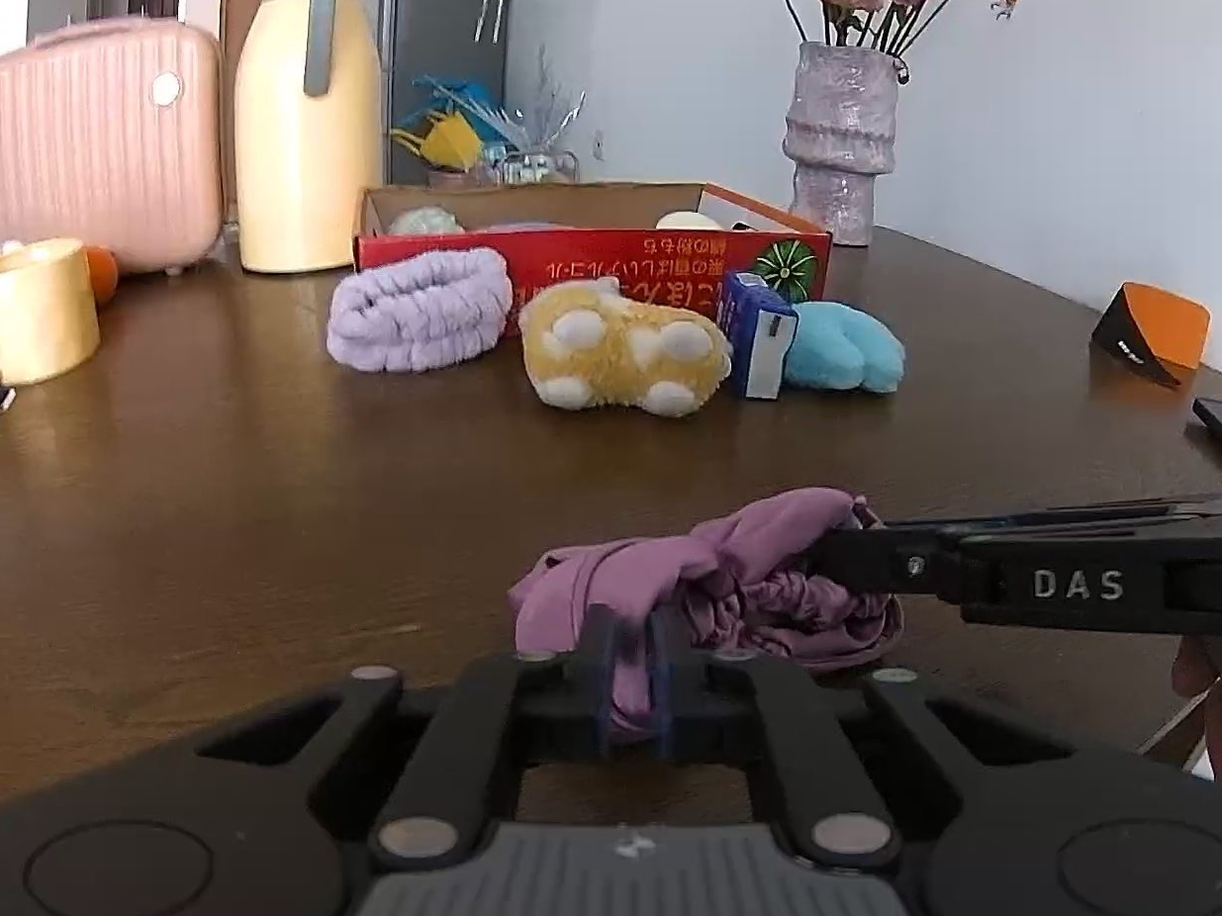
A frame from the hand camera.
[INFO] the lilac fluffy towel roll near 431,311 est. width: 0.06 m
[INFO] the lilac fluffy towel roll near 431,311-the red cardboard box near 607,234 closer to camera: the lilac fluffy towel roll
